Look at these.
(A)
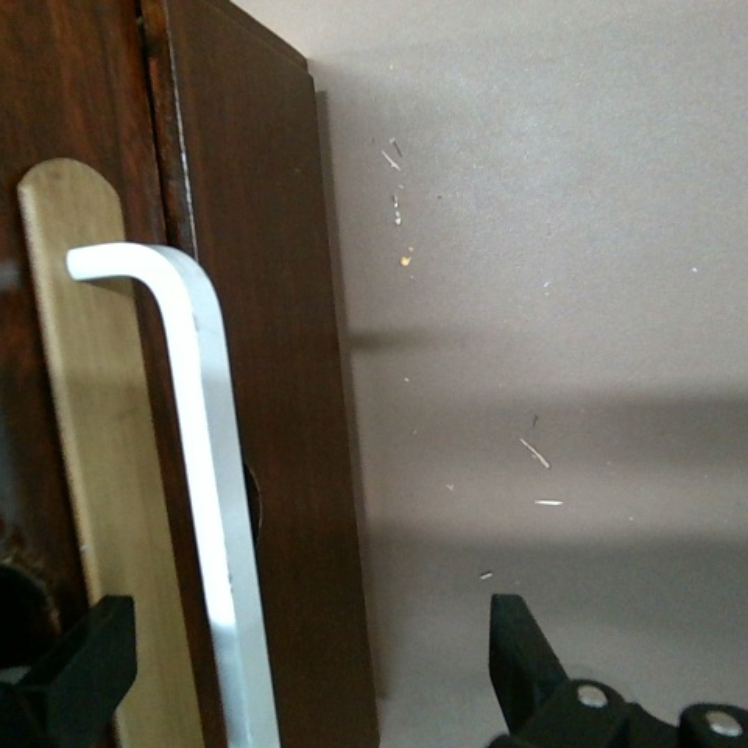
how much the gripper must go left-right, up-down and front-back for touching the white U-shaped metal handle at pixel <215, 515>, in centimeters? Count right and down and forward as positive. -2.1, -3.4, -2.4
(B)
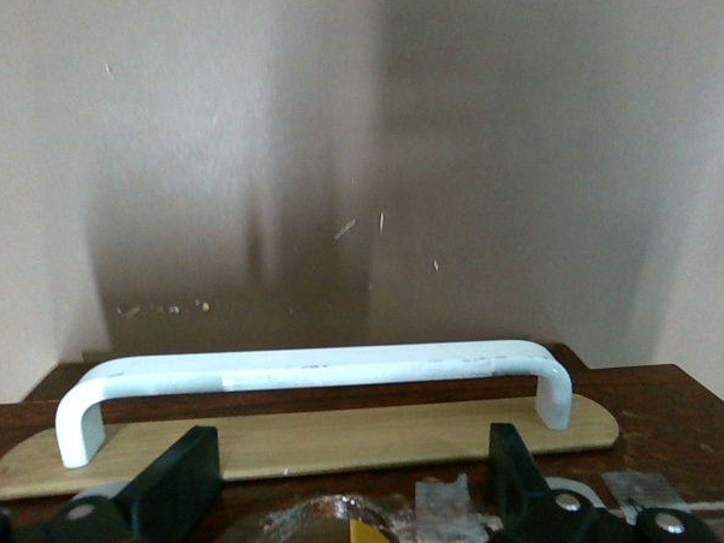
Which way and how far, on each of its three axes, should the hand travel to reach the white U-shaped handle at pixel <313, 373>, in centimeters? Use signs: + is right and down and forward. -1.5, -2.1, 0.6
